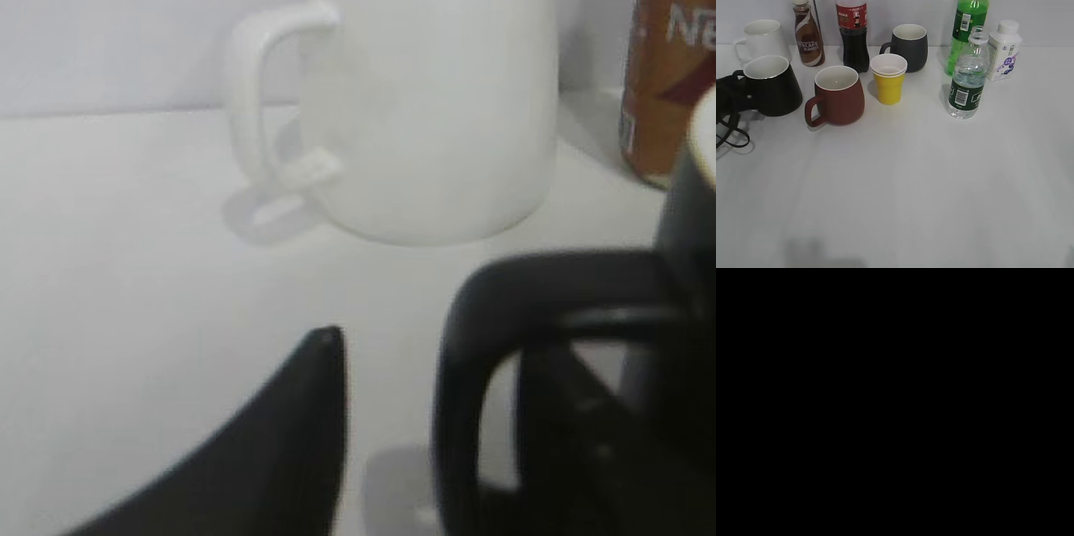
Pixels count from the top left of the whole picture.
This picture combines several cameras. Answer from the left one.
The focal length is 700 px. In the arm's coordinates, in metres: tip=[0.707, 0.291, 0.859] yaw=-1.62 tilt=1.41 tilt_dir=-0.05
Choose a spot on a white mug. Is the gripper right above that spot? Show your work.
White mug: pixel (421, 72)
Where the gripper would land: (427, 519)
Gap right in the image ≈ 0.000 m
Gap up in the image ≈ 0.102 m
Image right, in the arm's axes = (cos(yaw), sin(yaw)) = (cos(-1.62), sin(-1.62)) = (-0.049, -0.999)
Image up, in the arm's axes = (-sin(yaw), cos(yaw)) = (0.999, -0.049)
Move = gap right * image right + gap up * image up = 0.000 * (-0.049, -0.999) + 0.102 * (0.999, -0.049) = (0.102, -0.005) m
Target = tip + move = (0.707, 0.291) + (0.102, -0.005) = (0.809, 0.286) m
Distance to move = sqrt(0.102^2 + (-0.005)^2) = 0.102 m
Lined up (within 0.02 m)? 0.102 >= 0.02, so no
